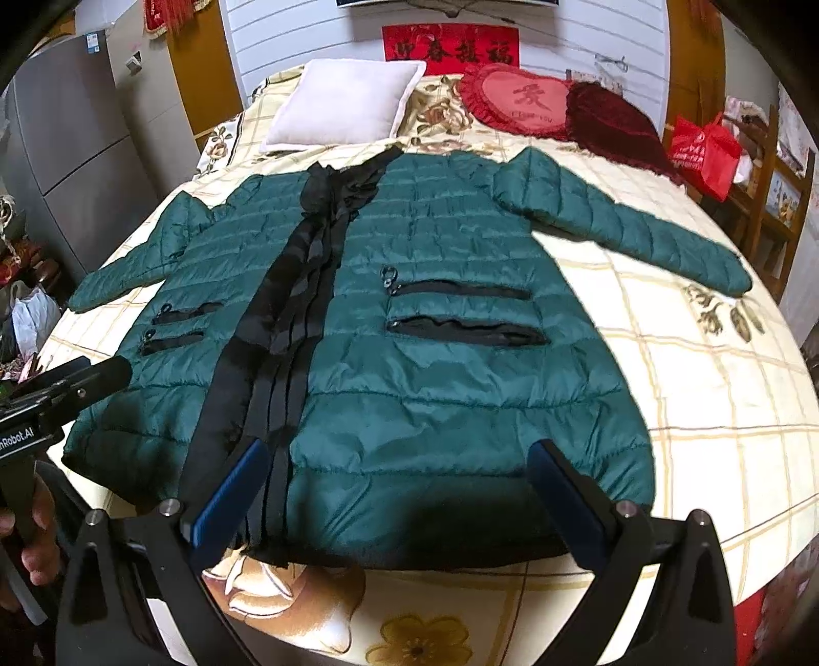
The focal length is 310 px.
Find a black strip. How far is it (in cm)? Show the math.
Pixel: (496, 334)
Opposite edges: (386, 324), (547, 338)
Apparent size = √((547 − 386)² + (338 − 324)²) = 162 px
Actual size ≈ 11.3 cm
Depth = focal length × actual size ÷ apparent size = 310 × 11.3 ÷ 162 = 21.6 cm
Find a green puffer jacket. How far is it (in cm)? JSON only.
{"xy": [379, 320], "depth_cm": 22.0}
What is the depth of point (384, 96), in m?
0.653
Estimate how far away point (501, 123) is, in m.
0.789
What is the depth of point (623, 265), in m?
0.279
